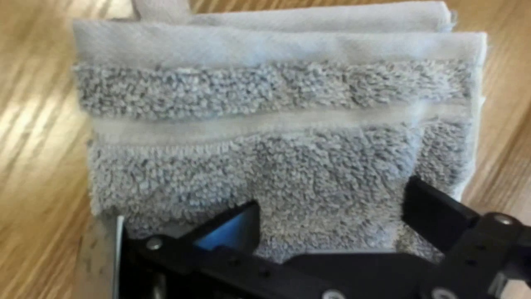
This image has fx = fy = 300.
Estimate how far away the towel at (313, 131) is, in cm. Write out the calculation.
True size ≈ 16.6 cm
Endpoints: (93, 130), (478, 132)
Apparent size = √((478 - 93)² + (132 - 130)²) = 385 px
Distance from the camera = focal length × true size / apparent size = 300 × 16.6 / 385 = 12.9 cm
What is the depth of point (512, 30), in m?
0.155
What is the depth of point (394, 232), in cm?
14.9
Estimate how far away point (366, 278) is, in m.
0.083
